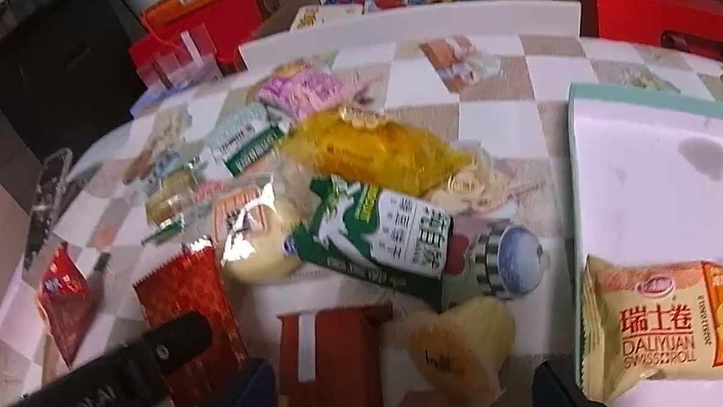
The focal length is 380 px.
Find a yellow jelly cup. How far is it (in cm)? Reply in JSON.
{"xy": [461, 351], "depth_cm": 13.5}
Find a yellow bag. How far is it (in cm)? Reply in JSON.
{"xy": [374, 152], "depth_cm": 20.8}
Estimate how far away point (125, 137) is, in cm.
42.4
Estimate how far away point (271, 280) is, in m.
0.21
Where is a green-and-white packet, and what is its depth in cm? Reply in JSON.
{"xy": [374, 236], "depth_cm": 17.3}
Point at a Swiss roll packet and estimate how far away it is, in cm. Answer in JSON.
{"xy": [679, 323], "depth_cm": 11.6}
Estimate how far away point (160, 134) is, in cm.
36.1
